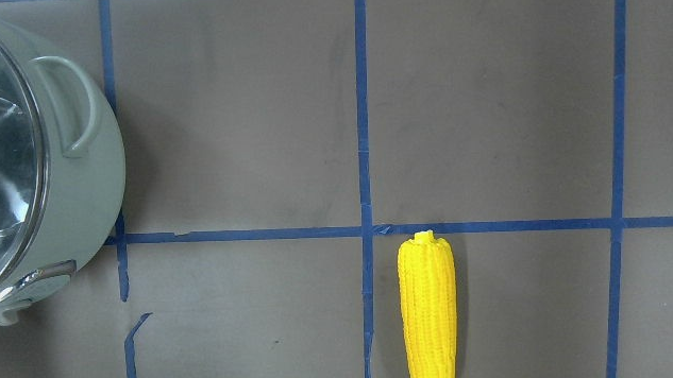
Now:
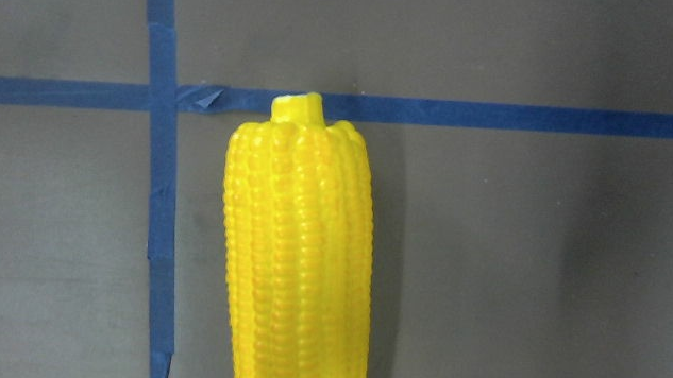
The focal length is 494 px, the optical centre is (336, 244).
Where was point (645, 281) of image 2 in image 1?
[578, 290]
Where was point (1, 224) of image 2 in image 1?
[305, 284]
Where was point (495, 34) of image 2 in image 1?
[499, 194]
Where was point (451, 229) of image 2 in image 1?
[487, 274]
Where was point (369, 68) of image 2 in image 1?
[447, 212]
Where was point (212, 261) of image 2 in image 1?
[388, 293]
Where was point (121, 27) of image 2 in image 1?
[350, 205]
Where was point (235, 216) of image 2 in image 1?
[405, 276]
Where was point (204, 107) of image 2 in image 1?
[384, 233]
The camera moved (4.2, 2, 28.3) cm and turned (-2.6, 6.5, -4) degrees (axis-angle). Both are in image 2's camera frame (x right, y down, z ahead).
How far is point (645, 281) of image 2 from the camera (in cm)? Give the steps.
Same point in image 1: (578, 290)
Lens distortion: small
Corrected for the turn = (578, 290) rotated by (2.6, -6.5, 4) degrees = (508, 280)
Disparity in x = 508 - 645 = -137 px
Pixels from centre = 508 - 336 = 172 px
Depth = (focal length * move right - pixels from centre * move ahead) / disparity = (494 * 4.2 - 172 * 28.3) / (-137) = (2074.8 - 4867.6) / (-137) = -2792.8 / (-137) = 20.4 cm
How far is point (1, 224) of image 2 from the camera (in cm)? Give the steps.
Same point in image 1: (305, 284)
Lens distortion: small
Corrected for the turn = (305, 284) rotated by (2.6, -6.5, 4) degrees = (246, 258)
Disparity in x = 246 - 1 = 245 px
Pixels from centre = 246 - 336 = -90 px
Depth = (focal length * move right - pixels from centre * move ahead) / disparity = (494 * 4.2 - (-90) * 28.3) / 245 = (2074.8 - (-2547)) / 245 = 4621.8 / 245 = 18.9 cm
